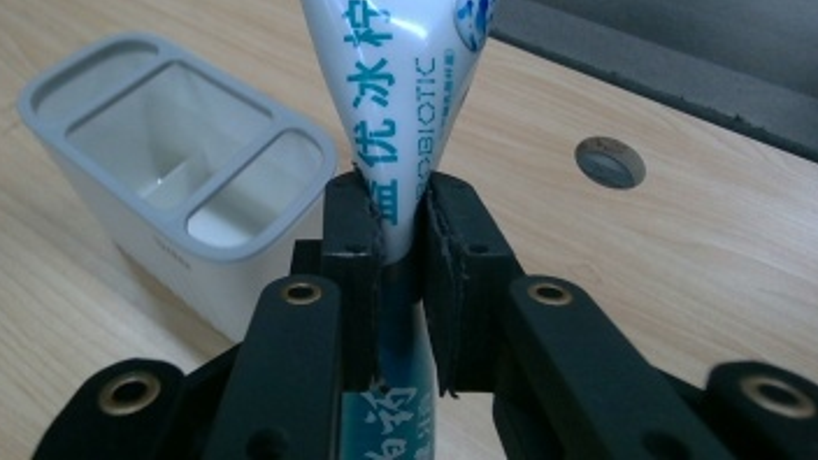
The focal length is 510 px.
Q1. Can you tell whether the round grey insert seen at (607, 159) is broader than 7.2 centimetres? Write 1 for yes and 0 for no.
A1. 0

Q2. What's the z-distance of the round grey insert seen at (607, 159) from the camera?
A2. approximately 36.7 centimetres

